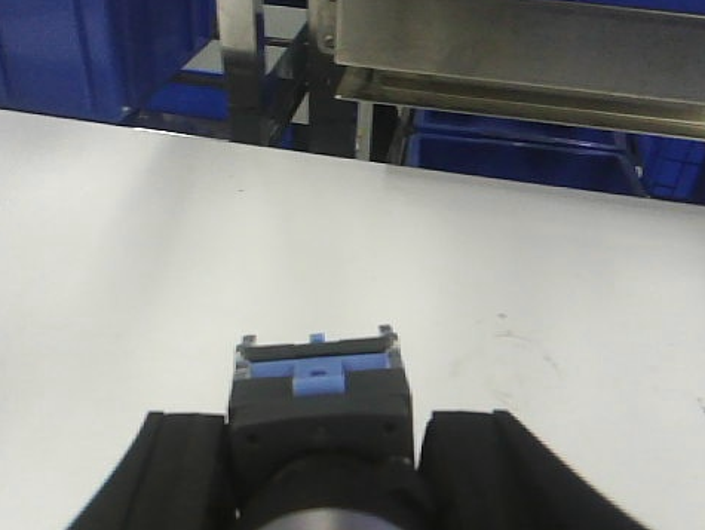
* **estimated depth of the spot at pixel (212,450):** 10.2 centimetres.
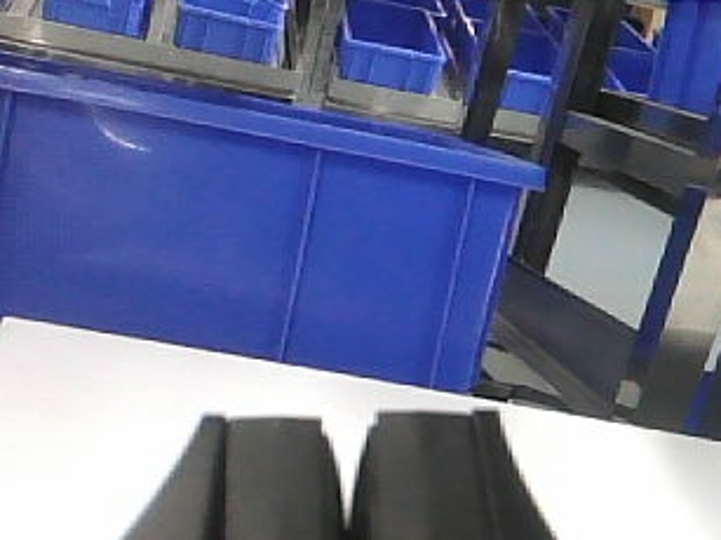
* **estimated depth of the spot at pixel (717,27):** 140.0 centimetres.
